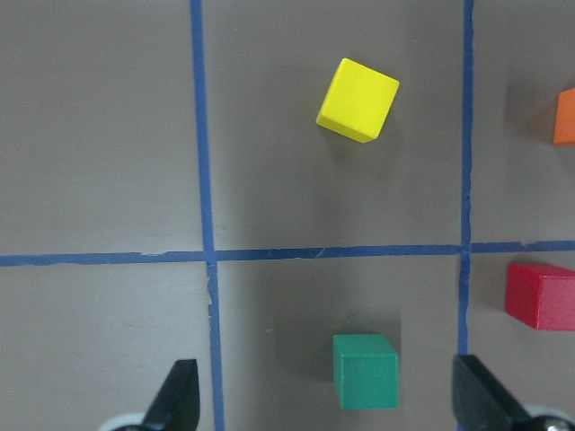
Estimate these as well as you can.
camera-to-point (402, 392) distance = 40.5 centimeters
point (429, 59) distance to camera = 37.7 centimeters
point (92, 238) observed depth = 38.0 centimeters
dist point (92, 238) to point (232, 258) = 12.8 centimeters
